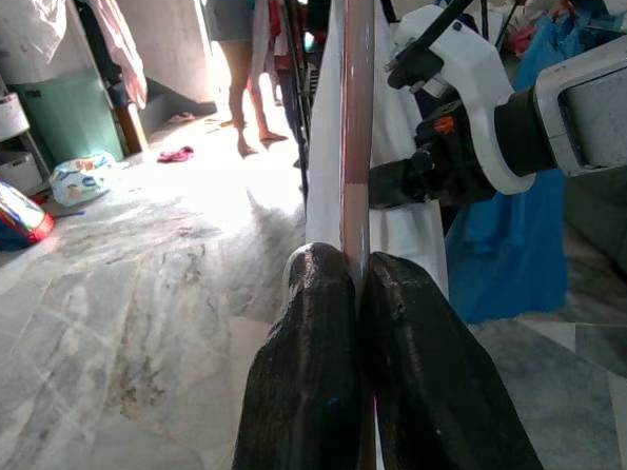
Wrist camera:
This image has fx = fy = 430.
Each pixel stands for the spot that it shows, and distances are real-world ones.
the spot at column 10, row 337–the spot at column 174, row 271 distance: 0.51 m.
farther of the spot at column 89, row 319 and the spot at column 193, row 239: The spot at column 193, row 239.
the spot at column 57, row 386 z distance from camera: 1.12 m.
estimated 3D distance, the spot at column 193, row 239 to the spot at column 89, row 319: 0.49 m.
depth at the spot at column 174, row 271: 1.51 m.
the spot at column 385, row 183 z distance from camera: 0.28 m.
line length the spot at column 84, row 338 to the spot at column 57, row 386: 0.17 m.
